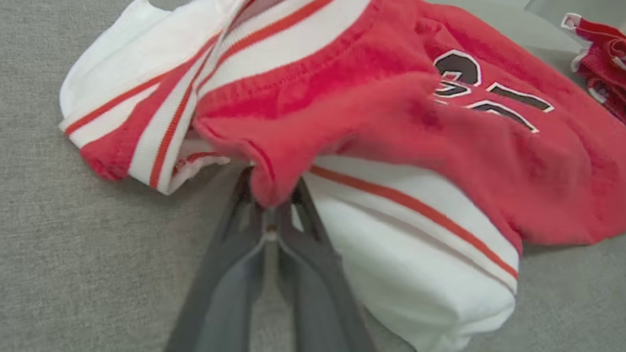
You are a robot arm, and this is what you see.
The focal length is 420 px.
**I want to know how far the surface at (62, 312) is from the camera. (in inches) Roughly is fine. Don't use digits.**
Five inches.

**I want to know how far the surface at (397, 289) is from the camera. (in inches) Roughly is fine. Don't use digits.**
Six inches.

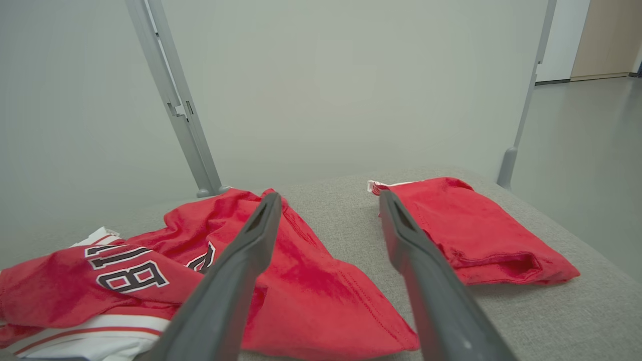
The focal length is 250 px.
**I want to know how far the folded red garment near (476, 235) is from the camera. (in inches) Roughly is fine. Don't use digits.**
Ten inches.

**I want to know how far the surface at (545, 322) is from the camera. (in inches) Roughly is fine. Don't use digits.**
Eight inches.

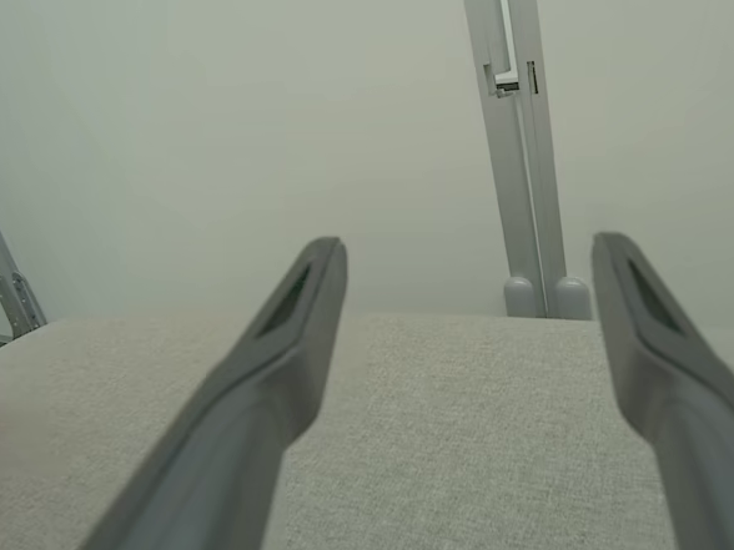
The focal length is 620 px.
**I want to know how far the surface at (125, 321) is from the camera. (in inches) Roughly is fine. Don't use digits.**
Twenty-four inches.

**I want to know how far the surface at (547, 91) is from the camera. (in inches) Roughly is fine. Don't use digits.**
Twenty-five inches.

